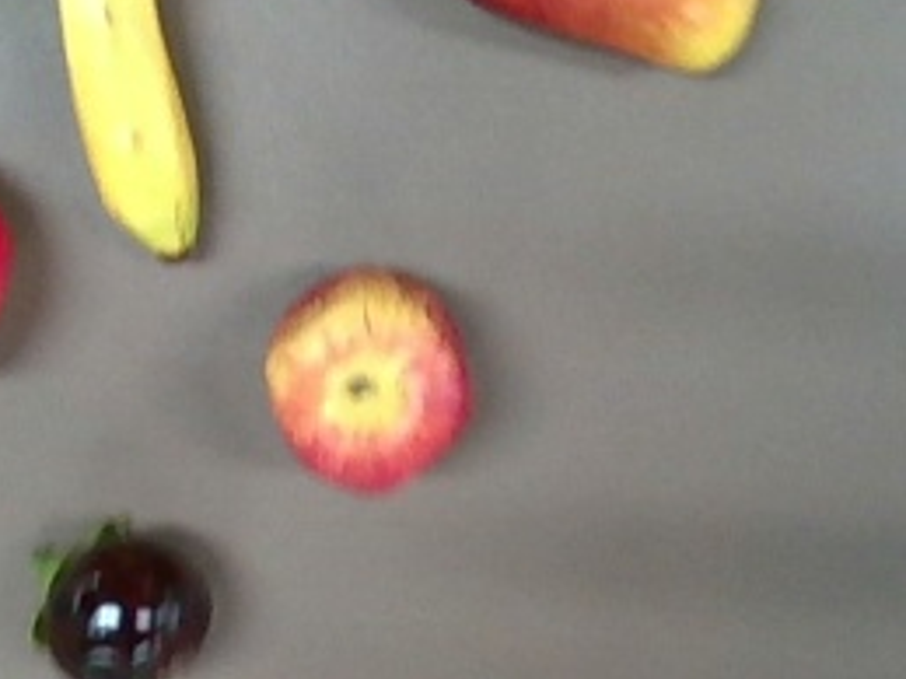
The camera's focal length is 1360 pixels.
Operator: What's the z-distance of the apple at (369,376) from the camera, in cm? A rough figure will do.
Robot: 43 centimetres
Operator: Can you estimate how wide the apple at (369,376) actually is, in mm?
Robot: 65 millimetres
